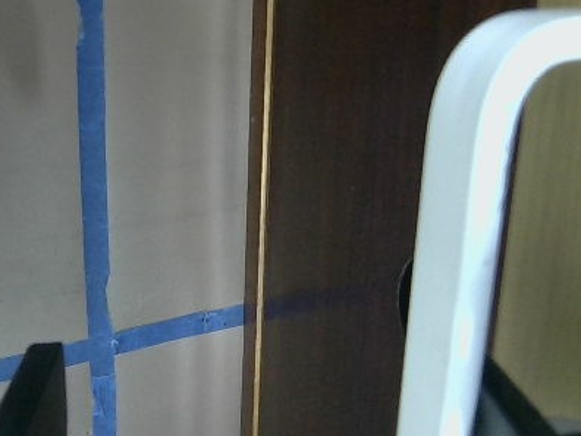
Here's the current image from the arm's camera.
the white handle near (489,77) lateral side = right
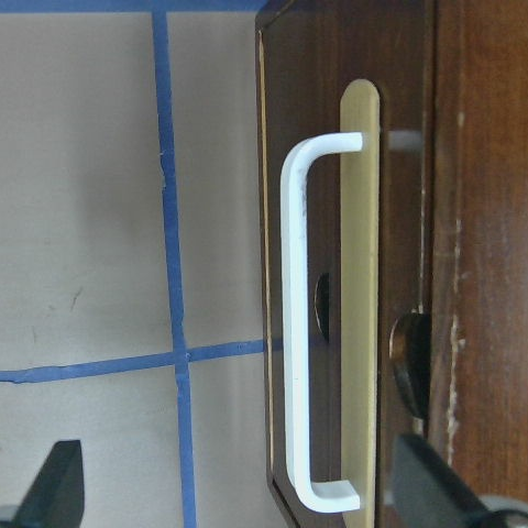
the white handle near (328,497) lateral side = right
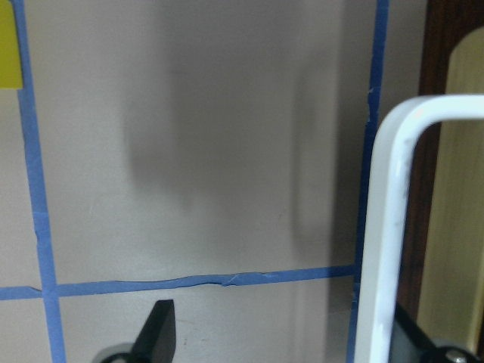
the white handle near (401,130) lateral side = right
